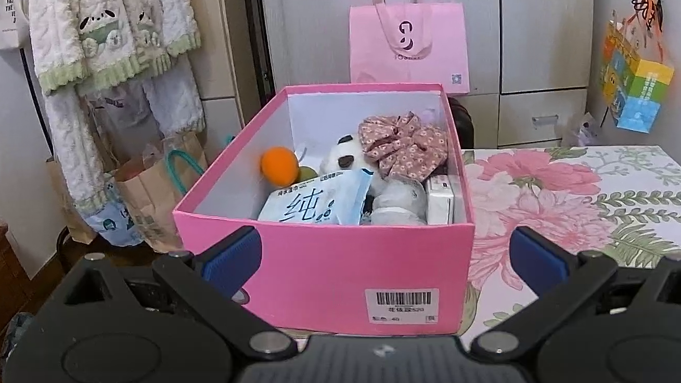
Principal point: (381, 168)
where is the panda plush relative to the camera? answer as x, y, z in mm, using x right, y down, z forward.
(-36, 17, 404)
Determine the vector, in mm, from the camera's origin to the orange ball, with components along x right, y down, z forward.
(-105, 27, 395)
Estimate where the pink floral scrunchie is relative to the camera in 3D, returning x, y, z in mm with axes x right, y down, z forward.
(27, 10, 399)
